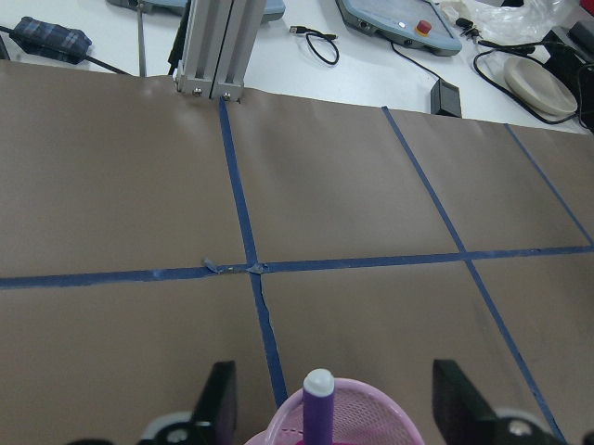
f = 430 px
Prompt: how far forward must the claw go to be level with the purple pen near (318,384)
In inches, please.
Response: Approximately 1.5 inches.

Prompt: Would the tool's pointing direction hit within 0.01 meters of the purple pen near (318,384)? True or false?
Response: False.

